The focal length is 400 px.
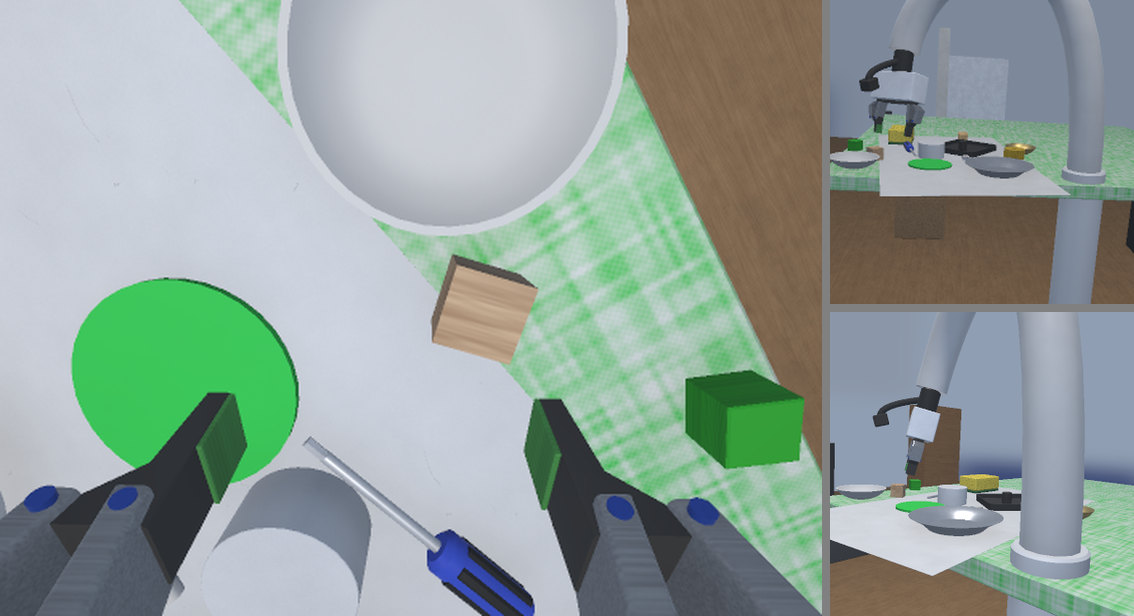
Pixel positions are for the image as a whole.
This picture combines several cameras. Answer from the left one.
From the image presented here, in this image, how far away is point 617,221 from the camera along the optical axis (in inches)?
5.77

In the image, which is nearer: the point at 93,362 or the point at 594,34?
the point at 594,34

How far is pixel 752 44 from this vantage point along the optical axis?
797mm

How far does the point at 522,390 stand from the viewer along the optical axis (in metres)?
0.165

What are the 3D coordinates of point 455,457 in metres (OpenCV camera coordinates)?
(0.019, 0.066, 0.175)

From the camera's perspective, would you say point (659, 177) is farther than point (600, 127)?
Yes

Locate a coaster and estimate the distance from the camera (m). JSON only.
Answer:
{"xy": [175, 363], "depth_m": 0.164}

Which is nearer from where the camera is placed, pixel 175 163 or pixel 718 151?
pixel 175 163

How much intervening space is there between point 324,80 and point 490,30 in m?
0.056

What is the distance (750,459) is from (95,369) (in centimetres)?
25.4

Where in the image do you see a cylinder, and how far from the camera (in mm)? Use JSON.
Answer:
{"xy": [292, 549], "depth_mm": 148}

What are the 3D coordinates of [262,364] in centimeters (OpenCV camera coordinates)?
(-6.0, 2.3, 16.2)

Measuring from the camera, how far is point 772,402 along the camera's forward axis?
0.137 metres

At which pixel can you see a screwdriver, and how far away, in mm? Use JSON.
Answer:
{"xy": [445, 552], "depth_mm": 169}

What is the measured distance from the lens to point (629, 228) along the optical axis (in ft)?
0.482

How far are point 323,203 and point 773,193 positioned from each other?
1.107m

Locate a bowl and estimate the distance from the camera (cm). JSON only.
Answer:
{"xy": [449, 101], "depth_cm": 13.5}

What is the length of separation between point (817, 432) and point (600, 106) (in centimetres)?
136.5

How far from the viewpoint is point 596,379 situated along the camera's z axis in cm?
16.3

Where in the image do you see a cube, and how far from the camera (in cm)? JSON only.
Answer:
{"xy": [482, 310], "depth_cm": 12.9}

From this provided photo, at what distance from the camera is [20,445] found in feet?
0.597

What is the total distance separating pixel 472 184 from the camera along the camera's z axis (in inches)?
5.42
